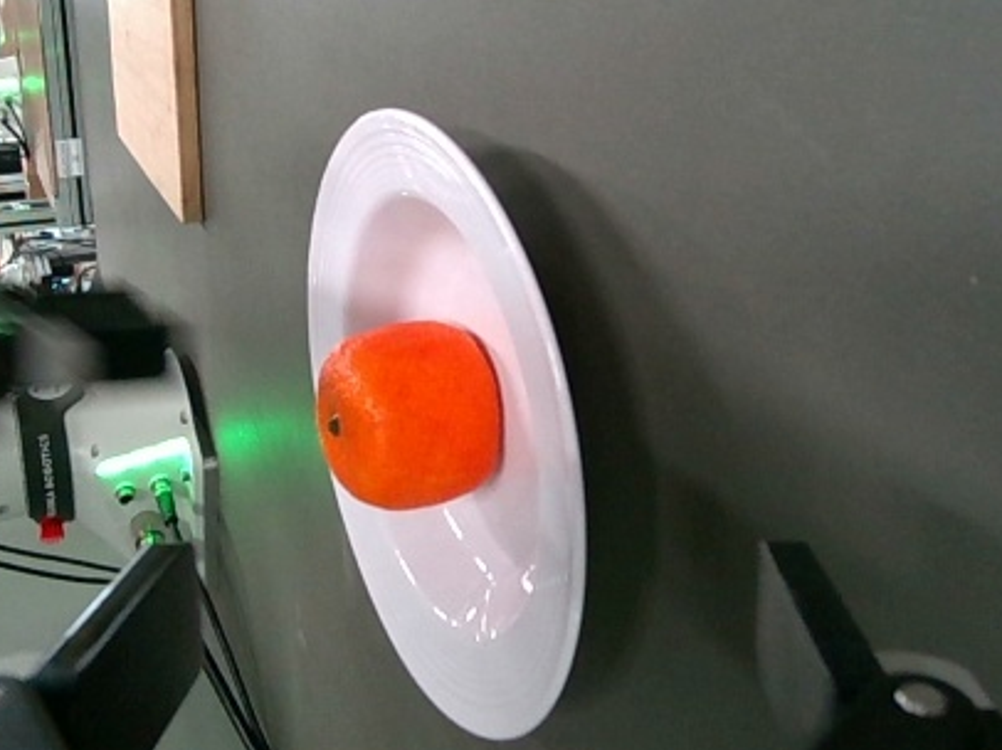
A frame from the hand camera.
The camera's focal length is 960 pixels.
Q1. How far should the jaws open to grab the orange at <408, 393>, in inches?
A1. approximately 2.5 inches

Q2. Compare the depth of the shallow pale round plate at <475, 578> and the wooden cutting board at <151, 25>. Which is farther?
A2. the wooden cutting board

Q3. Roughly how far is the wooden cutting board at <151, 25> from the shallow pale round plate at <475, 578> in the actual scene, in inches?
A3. approximately 23.7 inches

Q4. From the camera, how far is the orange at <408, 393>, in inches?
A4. approximately 12.7 inches

